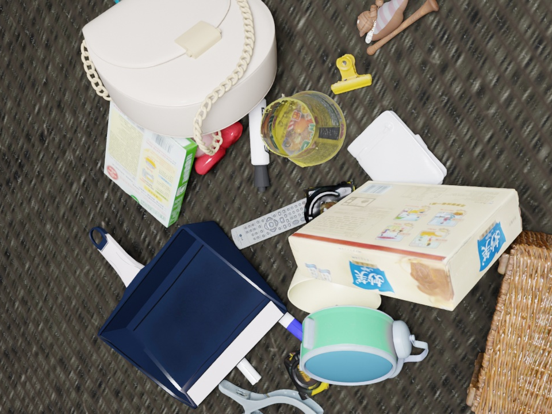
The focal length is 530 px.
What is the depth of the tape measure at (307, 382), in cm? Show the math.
Endpoints: (285, 356), (320, 393)
Real size ≈ 7.0 cm
Apparent size = √((320 - 285)² + (393 - 356)²) = 51 px
Depth = focal length · real size / apparent size = 530 · 7.0 / 51 = 72.7 cm
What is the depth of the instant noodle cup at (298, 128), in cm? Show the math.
Endpoints: (260, 128), (346, 128)
Real size ≈ 10.7 cm
Apparent size = 346 - 260 = 86 px
Depth = focal length · real size / apparent size = 530 · 10.7 / 86 = 65.9 cm
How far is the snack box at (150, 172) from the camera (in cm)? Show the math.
Endpoints: (110, 102), (168, 226)
Real size ≈ 18.7 cm
Apparent size = √((168 - 110)² + (226 - 102)²) = 137 px
Depth = focal length · real size / apparent size = 530 · 18.7 / 137 = 72.3 cm
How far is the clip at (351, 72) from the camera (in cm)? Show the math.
Endpoints: (332, 84), (370, 84)
Real size ≈ 5.0 cm
Apparent size = 370 - 332 = 38 px
Depth = focal length · real size / apparent size = 530 · 5.0 / 38 = 69.7 cm
